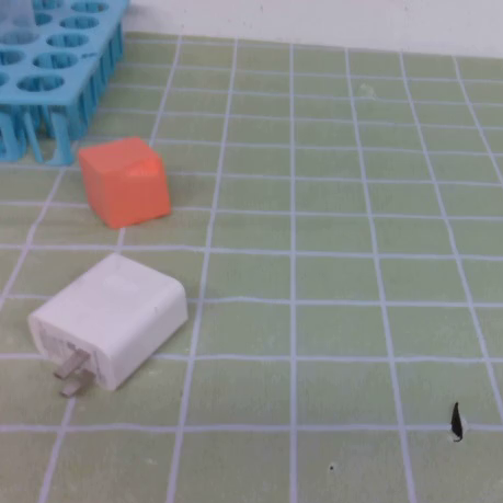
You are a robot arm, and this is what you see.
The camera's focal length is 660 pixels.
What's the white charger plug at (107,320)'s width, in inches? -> Just about 2.5in.
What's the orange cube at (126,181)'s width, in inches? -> Just about 2.0in.
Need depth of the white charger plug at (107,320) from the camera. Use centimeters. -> Around 29.5cm.
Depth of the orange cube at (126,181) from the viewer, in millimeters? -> Close to 370mm.
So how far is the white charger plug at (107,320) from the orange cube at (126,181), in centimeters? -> roughly 10.6cm
